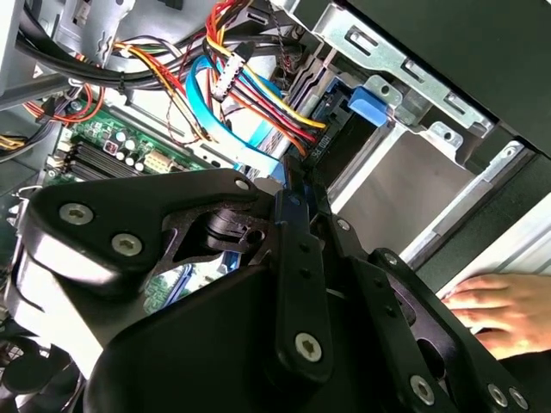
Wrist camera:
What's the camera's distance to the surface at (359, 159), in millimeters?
160 millimetres
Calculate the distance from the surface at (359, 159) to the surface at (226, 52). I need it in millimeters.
75 millimetres
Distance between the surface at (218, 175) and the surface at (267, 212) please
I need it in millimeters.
22 millimetres
